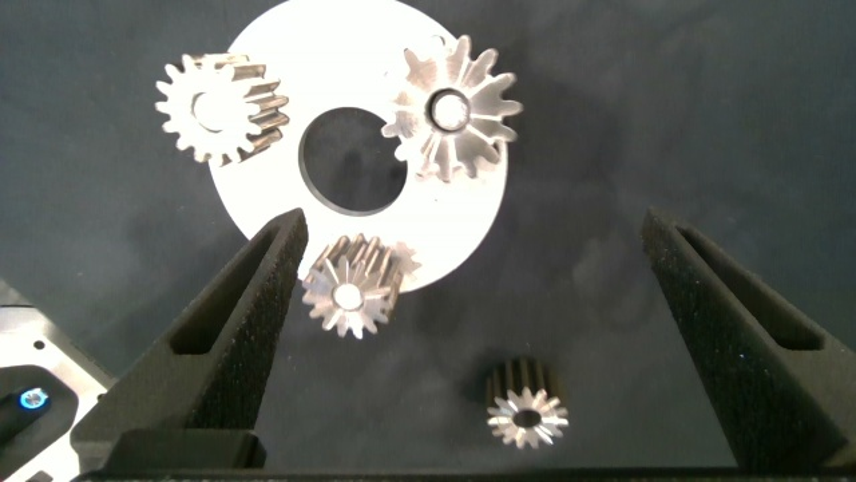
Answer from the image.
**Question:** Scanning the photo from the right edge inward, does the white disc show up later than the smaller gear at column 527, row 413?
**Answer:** yes

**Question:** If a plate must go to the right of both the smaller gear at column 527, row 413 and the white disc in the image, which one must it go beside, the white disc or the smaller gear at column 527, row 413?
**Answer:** the smaller gear

